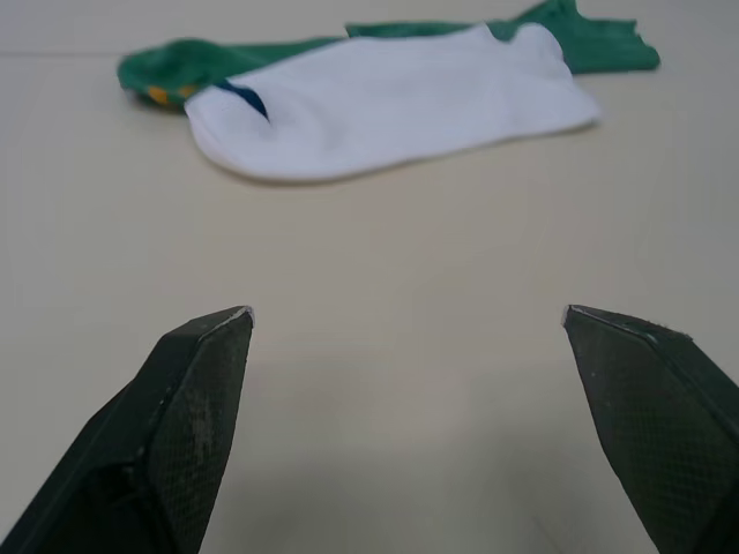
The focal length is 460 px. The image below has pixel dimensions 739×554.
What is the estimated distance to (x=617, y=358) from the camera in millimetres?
80

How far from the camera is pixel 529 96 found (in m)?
0.293

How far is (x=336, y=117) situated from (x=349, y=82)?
1.19 inches

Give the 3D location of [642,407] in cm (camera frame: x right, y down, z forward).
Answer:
(4.4, 2.1, 7.3)

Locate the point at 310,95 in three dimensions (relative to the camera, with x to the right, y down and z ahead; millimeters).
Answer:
(-34, -102, 256)

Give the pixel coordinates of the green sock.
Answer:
[576, 34]

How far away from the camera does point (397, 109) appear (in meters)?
0.257

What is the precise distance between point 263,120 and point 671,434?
223mm

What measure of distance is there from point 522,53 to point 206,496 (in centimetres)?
33.7

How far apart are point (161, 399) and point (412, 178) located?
19.1 centimetres

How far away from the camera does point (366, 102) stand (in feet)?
0.853

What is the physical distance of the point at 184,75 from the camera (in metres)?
0.243

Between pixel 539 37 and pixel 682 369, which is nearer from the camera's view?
pixel 682 369

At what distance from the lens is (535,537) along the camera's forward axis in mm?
96

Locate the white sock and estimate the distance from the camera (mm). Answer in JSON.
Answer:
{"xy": [393, 102], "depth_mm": 260}

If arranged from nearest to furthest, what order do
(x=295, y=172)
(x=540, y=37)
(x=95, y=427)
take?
(x=95, y=427), (x=295, y=172), (x=540, y=37)

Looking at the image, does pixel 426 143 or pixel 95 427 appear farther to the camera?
pixel 426 143

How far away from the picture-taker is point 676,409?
0.212 ft

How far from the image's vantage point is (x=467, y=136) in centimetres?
25.3
